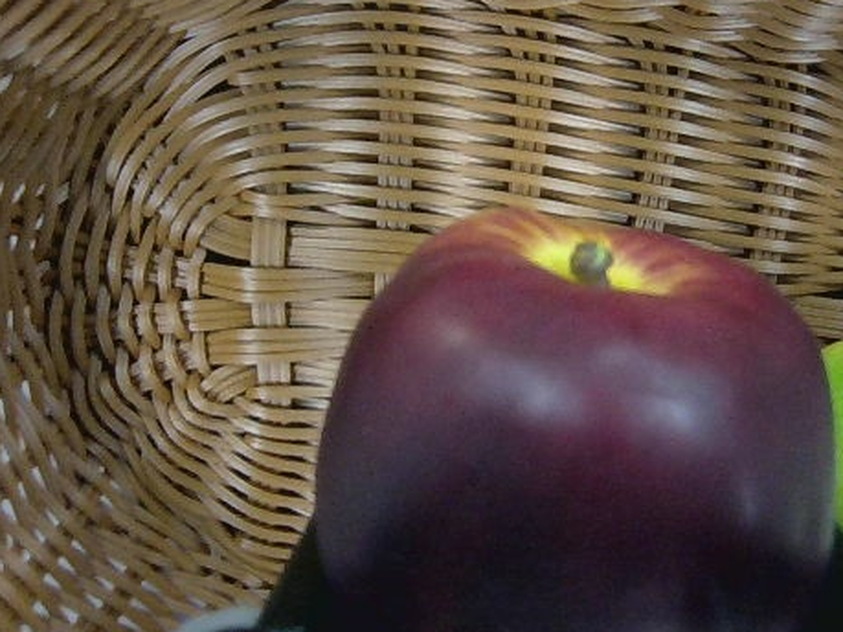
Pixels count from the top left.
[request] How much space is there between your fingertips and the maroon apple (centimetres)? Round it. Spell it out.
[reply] Five centimetres.
